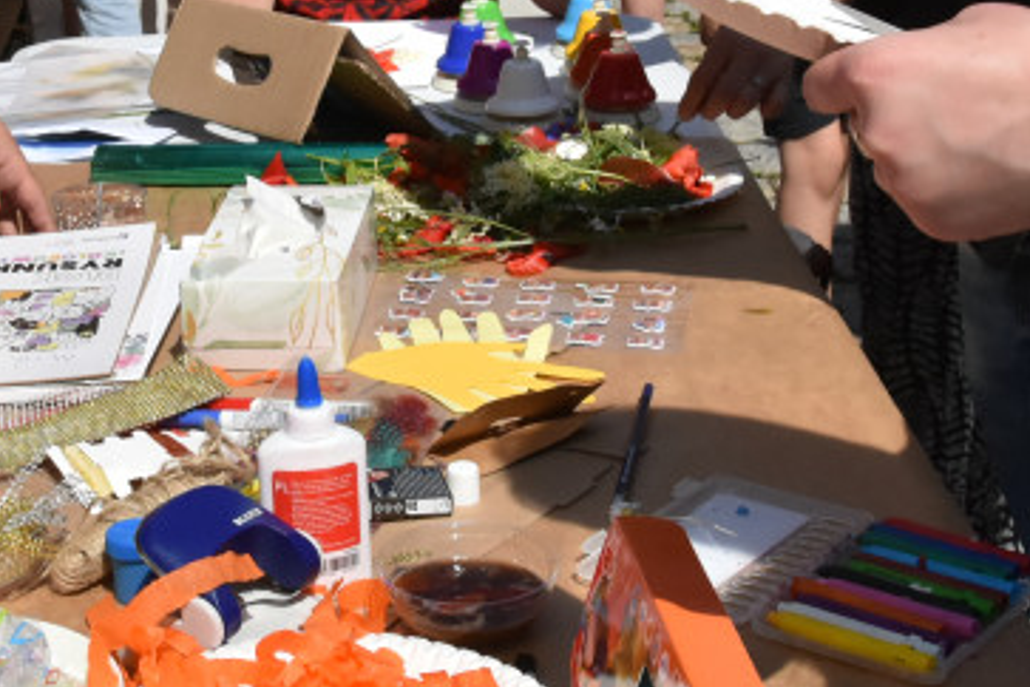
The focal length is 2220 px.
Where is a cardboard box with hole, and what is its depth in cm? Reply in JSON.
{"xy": [276, 75], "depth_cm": 214.1}
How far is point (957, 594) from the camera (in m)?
1.24
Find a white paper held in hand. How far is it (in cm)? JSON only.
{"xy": [756, 4], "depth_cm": 116.0}
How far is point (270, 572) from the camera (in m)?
1.27
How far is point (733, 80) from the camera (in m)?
2.04
